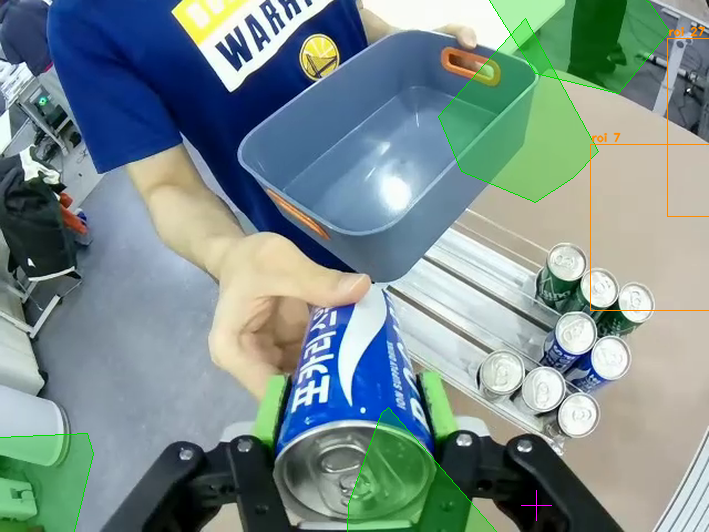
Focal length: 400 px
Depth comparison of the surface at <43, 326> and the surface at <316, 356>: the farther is the surface at <43, 326>.
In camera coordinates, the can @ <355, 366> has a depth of 4.9 inches.
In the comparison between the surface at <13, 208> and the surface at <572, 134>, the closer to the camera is the surface at <572, 134>.
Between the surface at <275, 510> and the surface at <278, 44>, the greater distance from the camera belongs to the surface at <278, 44>.
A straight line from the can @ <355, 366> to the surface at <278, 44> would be 17.2 inches long.
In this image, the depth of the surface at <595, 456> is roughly 17.7 inches.
